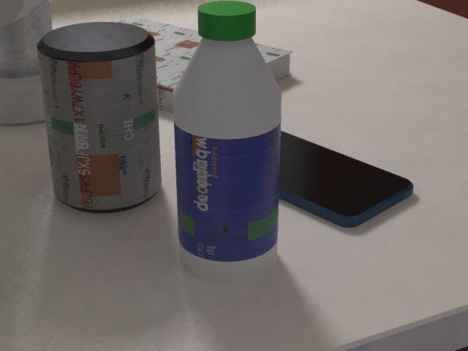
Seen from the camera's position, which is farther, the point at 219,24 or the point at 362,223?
the point at 362,223

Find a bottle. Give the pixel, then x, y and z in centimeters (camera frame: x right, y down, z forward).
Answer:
(227, 151), at (-0.3, -1.3, 40.8)

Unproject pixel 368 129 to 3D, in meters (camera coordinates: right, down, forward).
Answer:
(0.110, -0.038, 0.643)

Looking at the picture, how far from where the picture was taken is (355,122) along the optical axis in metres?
0.655

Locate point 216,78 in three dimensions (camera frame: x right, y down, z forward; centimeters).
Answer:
(-0.9, -4.9, 39.9)

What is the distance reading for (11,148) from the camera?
61.1 centimetres

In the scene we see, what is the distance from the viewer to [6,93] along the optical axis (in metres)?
0.632

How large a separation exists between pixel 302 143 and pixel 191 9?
1.429ft

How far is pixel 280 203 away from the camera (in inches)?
20.85

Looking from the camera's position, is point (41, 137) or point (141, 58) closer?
point (141, 58)

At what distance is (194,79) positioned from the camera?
0.406m

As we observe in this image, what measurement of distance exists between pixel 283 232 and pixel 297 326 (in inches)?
3.74

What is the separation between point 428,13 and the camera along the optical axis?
96.2 cm

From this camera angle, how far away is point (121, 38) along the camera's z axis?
0.494 metres

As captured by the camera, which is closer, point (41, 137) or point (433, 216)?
point (433, 216)

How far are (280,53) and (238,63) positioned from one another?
353 mm

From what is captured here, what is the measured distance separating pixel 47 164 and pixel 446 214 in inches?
11.33

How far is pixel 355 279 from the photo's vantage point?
0.449m
